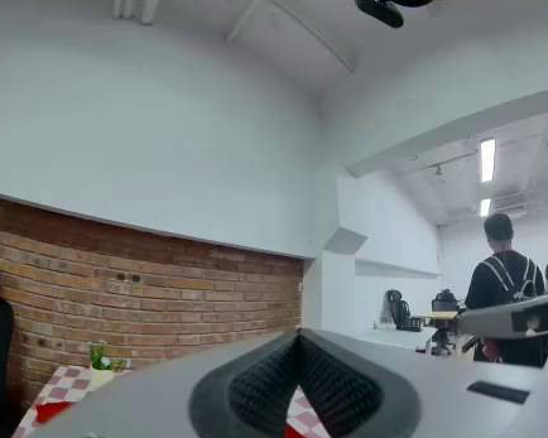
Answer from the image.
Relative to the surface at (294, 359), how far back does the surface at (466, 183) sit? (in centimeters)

273.4

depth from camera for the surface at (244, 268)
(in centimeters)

113.6

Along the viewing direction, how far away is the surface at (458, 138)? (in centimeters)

89.5

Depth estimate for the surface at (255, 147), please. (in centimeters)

123.2

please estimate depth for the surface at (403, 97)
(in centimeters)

110.4

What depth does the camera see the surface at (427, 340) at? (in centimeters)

108.0

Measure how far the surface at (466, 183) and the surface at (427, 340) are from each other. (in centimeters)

368.8

